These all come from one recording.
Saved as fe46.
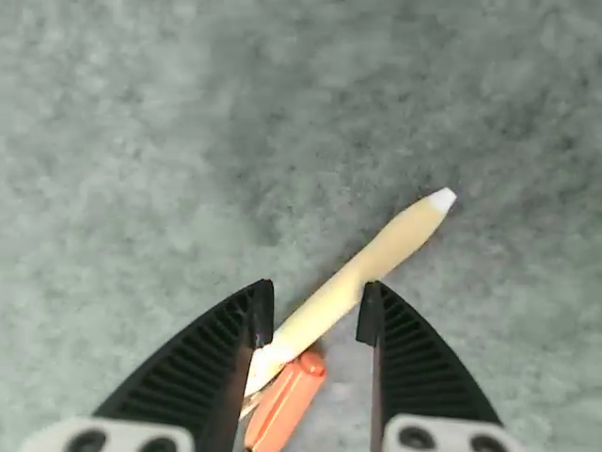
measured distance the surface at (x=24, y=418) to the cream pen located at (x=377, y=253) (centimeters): 17
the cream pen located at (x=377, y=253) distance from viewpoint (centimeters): 13
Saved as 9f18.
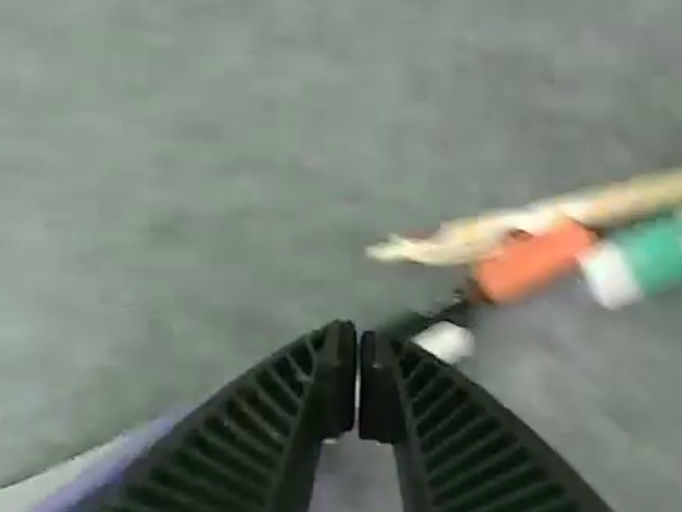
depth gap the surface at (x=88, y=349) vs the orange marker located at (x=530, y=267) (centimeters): 7
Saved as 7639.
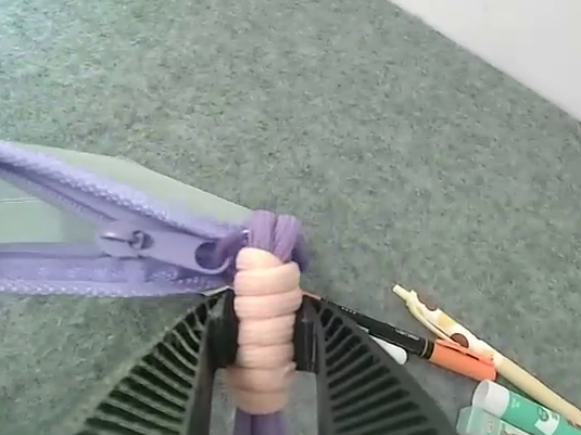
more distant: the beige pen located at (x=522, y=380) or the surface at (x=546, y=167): surface at (x=546, y=167)
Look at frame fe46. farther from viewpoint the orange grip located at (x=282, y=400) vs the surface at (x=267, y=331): orange grip located at (x=282, y=400)
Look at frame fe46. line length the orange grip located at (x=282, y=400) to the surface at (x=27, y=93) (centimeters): 14
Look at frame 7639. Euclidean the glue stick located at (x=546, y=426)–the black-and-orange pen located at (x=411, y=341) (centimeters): 9
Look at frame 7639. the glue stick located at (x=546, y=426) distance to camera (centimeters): 27
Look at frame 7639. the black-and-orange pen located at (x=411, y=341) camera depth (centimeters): 28
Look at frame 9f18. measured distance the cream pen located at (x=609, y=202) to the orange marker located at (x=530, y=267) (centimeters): 4
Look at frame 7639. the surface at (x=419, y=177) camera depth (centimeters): 36
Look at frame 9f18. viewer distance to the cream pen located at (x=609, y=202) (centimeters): 25
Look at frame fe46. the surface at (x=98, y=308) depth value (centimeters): 16
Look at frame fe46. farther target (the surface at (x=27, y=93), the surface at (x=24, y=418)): surface at (x=24, y=418)
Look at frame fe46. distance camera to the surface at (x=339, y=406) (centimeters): 15
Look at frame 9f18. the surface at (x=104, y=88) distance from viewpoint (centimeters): 37
